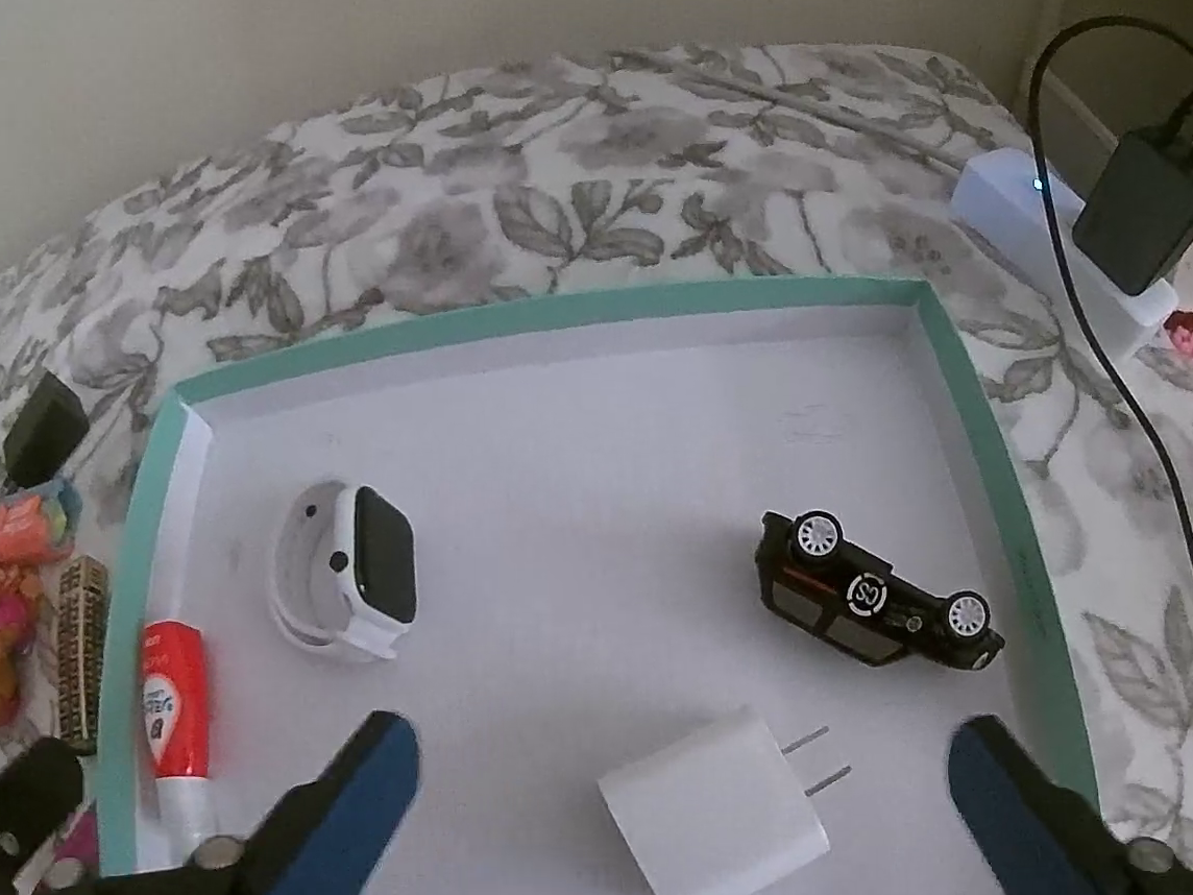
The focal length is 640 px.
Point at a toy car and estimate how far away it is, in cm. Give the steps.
Pixel: (820, 583)
Endpoints: (845, 652), (891, 567)
Size in pixels = sqrt((891 - 845)^2 + (652 - 567)^2) = 97 px
True size: about 2.5 cm
Distance from the camera = focal length * true size / size in pixels = 640 * 2.5 / 97 = 16.5 cm
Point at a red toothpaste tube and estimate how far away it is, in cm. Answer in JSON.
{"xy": [171, 653], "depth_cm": 15.9}
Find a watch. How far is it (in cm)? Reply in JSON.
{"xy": [344, 578], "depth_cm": 15.4}
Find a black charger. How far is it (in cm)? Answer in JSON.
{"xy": [1155, 192], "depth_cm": 17.1}
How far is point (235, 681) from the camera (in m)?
0.18
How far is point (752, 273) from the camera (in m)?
0.25
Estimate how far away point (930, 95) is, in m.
0.32
